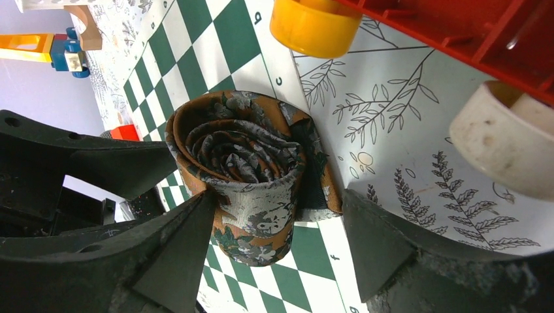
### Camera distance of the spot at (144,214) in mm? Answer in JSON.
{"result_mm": 419}

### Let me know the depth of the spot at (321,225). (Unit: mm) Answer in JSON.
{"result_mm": 174}

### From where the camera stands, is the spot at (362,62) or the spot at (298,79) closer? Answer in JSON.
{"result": "spot at (362,62)"}

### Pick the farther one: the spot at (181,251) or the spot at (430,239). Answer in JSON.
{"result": "spot at (181,251)"}

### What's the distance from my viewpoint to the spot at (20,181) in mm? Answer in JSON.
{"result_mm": 169}

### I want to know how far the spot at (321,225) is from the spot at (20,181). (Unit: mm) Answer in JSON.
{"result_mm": 185}

